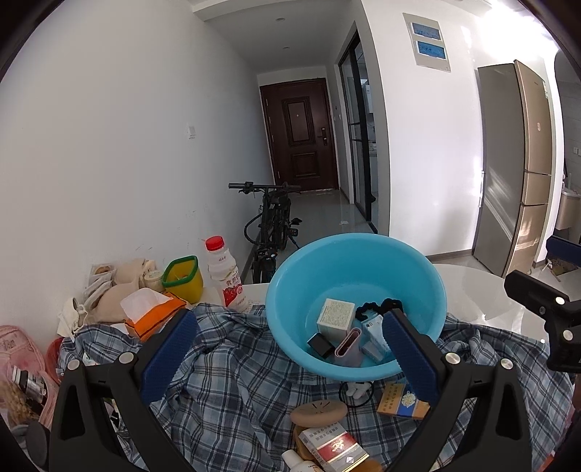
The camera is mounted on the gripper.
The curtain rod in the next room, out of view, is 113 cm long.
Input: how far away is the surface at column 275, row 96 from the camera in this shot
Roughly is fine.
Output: 11 ft
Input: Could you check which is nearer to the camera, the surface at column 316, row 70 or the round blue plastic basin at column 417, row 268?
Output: the round blue plastic basin at column 417, row 268
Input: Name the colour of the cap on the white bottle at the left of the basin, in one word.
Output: Red
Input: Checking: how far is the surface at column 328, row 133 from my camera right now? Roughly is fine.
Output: 12 ft
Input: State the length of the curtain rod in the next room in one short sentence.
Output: The curtain rod is 113 cm long.
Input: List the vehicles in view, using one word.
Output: Bicycle
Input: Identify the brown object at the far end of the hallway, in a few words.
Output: A closed front door
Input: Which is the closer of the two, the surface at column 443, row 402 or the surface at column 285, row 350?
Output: the surface at column 443, row 402
